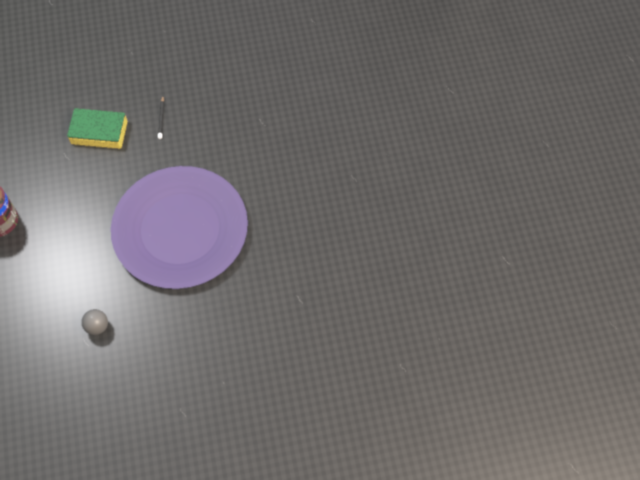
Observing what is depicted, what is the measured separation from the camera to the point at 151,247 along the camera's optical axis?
155.5cm

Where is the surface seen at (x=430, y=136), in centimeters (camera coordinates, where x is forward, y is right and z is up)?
(166.1, 20.5, 19.2)

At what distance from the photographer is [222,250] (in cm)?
154.6

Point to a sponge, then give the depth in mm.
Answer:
(97, 128), 1631 mm

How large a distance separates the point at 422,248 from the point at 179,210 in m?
0.435

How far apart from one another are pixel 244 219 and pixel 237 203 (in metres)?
0.035

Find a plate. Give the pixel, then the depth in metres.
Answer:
[179, 227], 1.572 metres

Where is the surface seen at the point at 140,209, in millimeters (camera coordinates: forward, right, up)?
(1583, -318, 54)

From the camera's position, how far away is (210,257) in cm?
154.3

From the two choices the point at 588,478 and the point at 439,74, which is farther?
the point at 439,74

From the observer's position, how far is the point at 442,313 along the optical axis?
151.0 centimetres

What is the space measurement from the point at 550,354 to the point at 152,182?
75.2 centimetres

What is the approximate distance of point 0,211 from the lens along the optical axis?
150.4cm

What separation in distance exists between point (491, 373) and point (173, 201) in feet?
2.059

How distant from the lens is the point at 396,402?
4.735 feet

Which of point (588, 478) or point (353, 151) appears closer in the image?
point (588, 478)

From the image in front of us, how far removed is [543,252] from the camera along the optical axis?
61.41 inches

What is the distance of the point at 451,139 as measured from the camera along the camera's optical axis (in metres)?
1.658

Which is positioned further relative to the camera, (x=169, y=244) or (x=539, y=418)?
(x=169, y=244)
